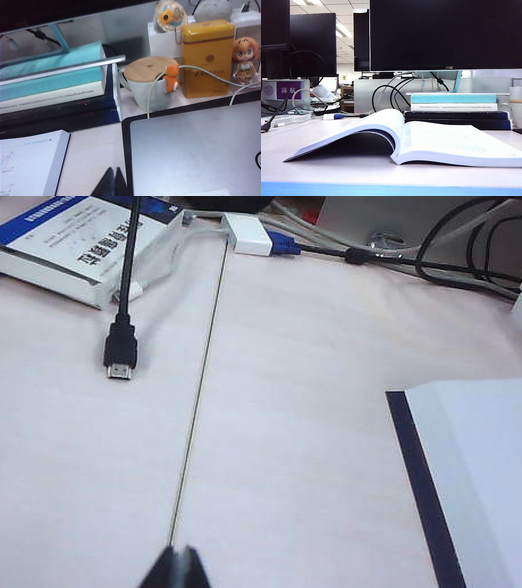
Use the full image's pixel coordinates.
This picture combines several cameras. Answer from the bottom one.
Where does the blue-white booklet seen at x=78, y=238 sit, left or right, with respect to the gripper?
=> left
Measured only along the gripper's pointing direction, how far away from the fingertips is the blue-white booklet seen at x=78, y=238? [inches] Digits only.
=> 12.9
